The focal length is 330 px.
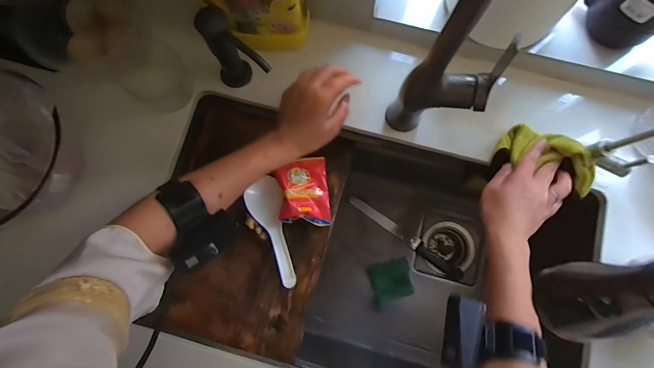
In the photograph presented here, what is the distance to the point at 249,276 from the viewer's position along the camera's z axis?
49.8cm

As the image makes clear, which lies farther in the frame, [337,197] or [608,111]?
[608,111]

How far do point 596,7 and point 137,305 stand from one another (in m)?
0.67

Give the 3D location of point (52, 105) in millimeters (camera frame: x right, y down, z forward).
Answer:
(-319, -92, 384)

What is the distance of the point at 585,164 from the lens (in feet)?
1.43

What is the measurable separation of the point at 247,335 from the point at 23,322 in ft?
0.99

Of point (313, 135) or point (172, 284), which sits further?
point (172, 284)

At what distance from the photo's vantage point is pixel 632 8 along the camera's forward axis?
1.321ft

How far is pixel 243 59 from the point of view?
0.47 meters

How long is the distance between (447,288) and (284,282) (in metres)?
0.33

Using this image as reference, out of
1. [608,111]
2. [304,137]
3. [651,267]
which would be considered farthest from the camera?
[608,111]

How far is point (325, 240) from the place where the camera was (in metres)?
0.51

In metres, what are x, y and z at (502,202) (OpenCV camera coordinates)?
(0.218, 0.023, 0.408)

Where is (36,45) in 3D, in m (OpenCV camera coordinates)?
(-0.372, -0.178, 0.423)

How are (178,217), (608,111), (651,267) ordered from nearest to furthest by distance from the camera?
(651,267) → (178,217) → (608,111)

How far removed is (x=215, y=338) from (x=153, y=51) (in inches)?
17.05

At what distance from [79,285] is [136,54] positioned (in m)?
0.34

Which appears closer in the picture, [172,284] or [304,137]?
[304,137]

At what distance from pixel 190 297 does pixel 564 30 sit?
66.2cm

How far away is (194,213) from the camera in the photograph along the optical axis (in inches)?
13.87

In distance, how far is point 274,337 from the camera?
1.569ft

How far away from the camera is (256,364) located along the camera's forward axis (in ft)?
1.45

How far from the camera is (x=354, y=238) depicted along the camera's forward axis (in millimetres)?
1009
